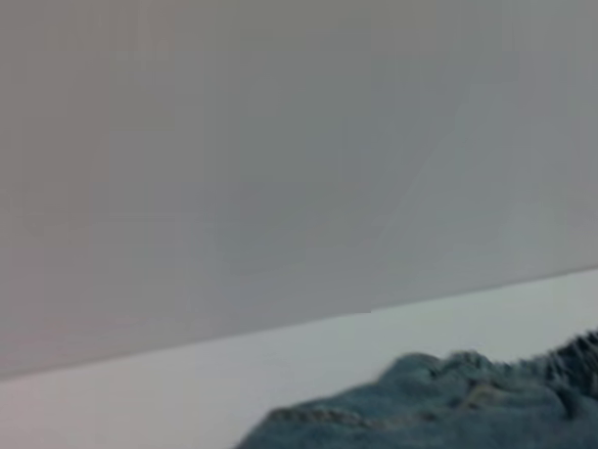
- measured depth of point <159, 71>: 35.4 cm.
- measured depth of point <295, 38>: 39.2 cm.
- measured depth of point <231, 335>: 42.2 cm.
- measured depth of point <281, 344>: 42.2 cm.
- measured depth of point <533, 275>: 58.3 cm.
